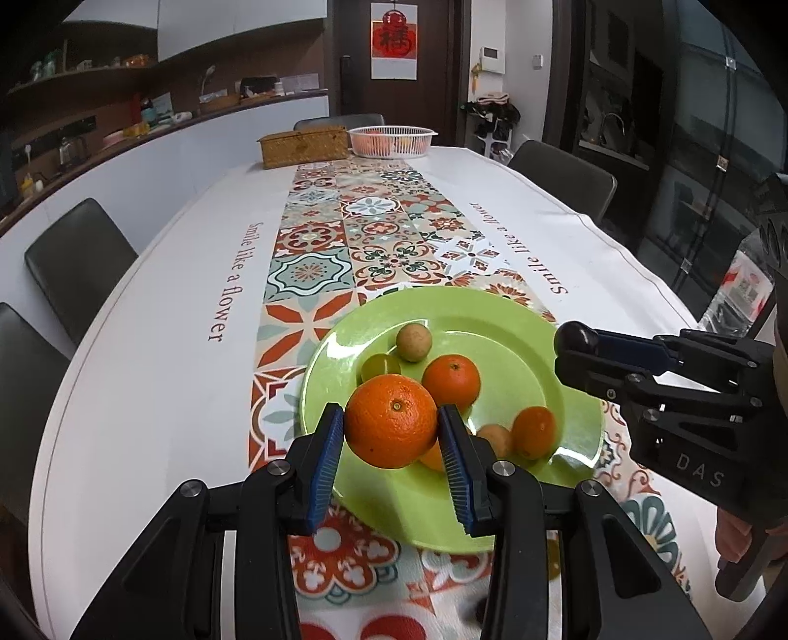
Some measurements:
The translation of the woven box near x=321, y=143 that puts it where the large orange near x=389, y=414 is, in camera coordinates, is 19.5 cm to the right, 56.7 cm down and 60.9 cm back.
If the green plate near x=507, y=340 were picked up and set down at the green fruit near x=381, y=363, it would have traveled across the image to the left.
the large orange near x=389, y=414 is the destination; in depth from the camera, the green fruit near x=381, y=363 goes closer
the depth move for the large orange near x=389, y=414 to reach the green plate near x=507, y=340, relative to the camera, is farther
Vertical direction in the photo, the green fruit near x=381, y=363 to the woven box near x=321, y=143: up.
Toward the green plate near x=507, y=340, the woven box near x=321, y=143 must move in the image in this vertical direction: down.
